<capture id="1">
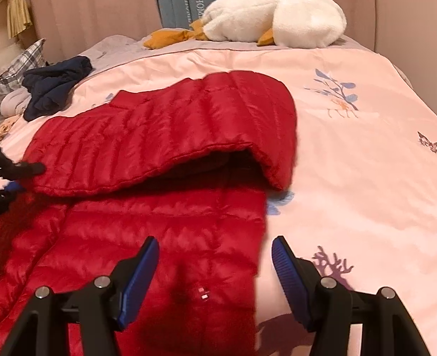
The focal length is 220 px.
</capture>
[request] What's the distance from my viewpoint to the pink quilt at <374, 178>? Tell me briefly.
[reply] Depth: 8.0 inches.
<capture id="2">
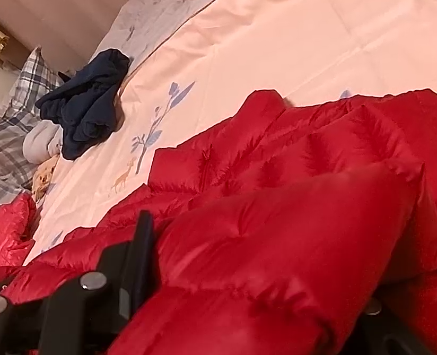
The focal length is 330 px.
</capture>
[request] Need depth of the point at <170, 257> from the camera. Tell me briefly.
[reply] About 3.6 inches from the camera.
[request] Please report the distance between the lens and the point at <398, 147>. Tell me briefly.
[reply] Around 5.6 inches.
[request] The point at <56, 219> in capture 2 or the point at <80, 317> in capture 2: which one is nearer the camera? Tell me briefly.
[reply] Looks like the point at <80, 317> in capture 2.
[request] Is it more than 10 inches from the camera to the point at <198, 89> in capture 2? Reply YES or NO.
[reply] YES.
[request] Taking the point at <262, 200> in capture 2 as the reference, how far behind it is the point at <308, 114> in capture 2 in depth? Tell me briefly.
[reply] Roughly 6.6 inches farther from the camera.
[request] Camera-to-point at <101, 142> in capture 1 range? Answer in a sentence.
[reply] The camera is 9.0 inches from the point at <101, 142> in capture 1.
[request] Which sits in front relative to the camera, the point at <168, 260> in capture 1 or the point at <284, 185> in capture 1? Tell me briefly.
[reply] Should be the point at <168, 260> in capture 1.
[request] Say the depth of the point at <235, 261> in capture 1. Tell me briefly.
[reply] About 5.6 inches.
